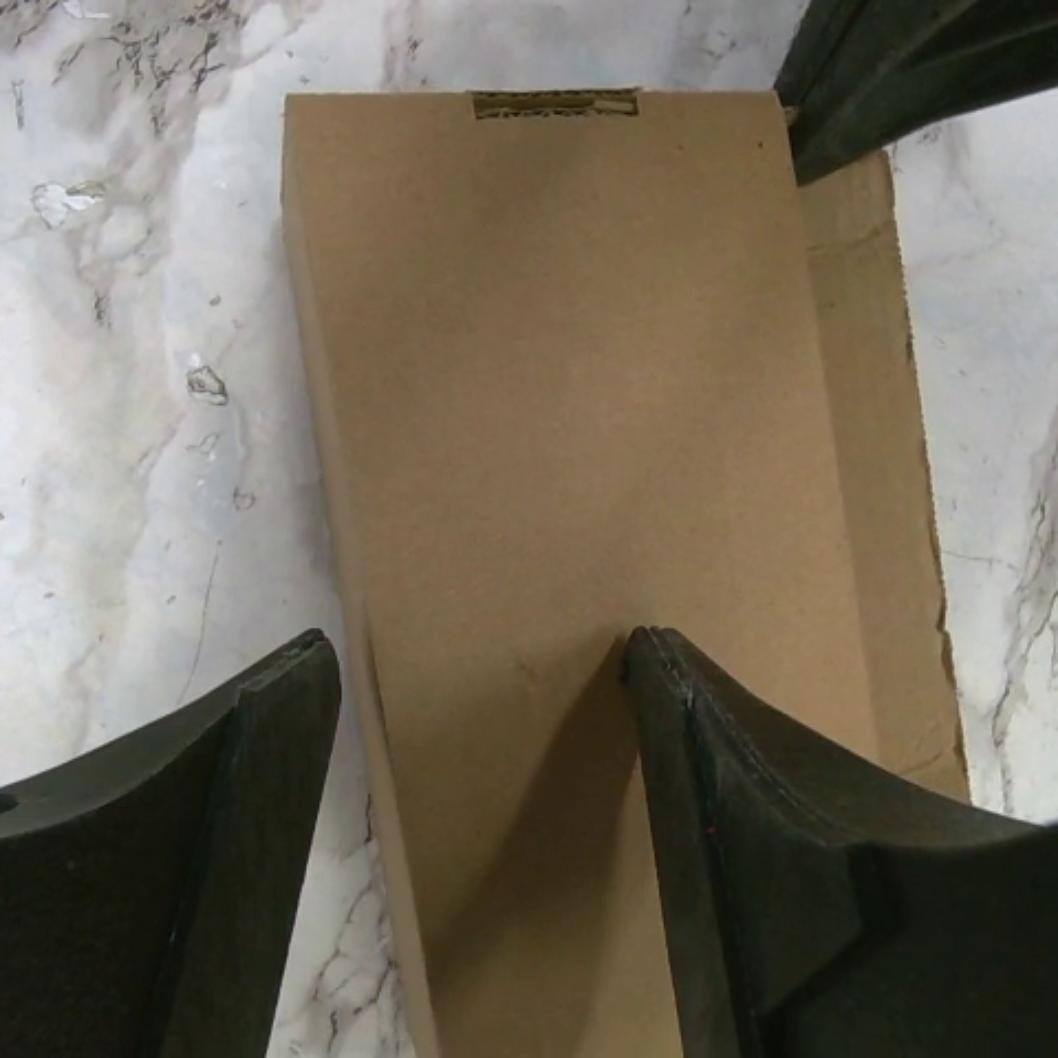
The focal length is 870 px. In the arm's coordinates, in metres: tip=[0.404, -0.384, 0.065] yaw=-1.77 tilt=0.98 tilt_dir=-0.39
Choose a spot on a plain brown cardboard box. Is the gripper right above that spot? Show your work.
Plain brown cardboard box: at (574, 395)
Spot straight below the gripper: (484, 647)
Offset right in the picture: about 0.014 m
Offset up in the picture: about 0.043 m
Picture right, in the arm's axes = (cos(yaw), sin(yaw)) = (cos(-1.77), sin(-1.77)) = (-0.198, -0.980)
Picture up, in the arm's axes = (-sin(yaw), cos(yaw)) = (0.980, -0.198)
Move = offset right * picture right + offset up * picture up = 0.014 * (-0.198, -0.980) + 0.043 * (0.980, -0.198) = (0.039, -0.022) m
New position = tip + move = (0.404, -0.384) + (0.039, -0.022) = (0.443, -0.406) m
Distance to move = sqrt(0.039^2 + (-0.022)^2) = 0.045 m
Lined up (within 0.02 m)? 0.045 >= 0.02, so no
